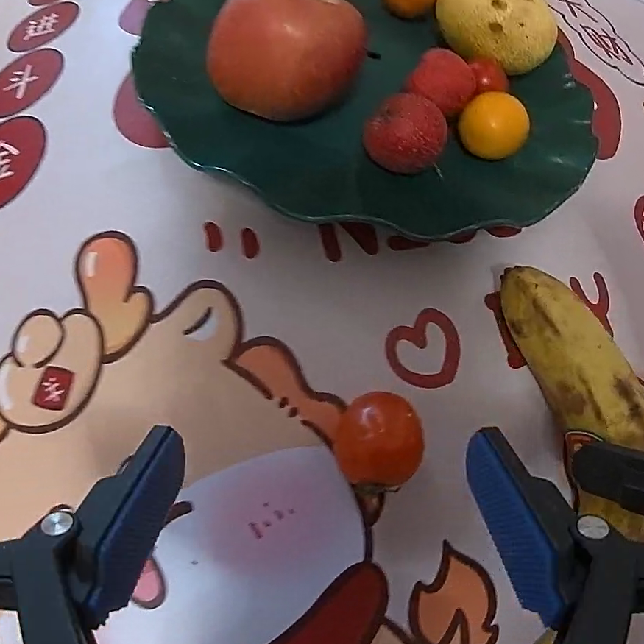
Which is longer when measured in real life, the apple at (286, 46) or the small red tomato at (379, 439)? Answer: the apple
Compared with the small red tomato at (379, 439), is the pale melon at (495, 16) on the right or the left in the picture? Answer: right
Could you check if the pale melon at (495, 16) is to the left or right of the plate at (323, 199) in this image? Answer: right
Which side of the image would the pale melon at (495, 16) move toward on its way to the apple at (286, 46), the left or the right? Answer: left
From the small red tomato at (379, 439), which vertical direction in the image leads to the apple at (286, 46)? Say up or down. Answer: up
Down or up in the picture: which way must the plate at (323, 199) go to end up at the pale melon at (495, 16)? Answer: up
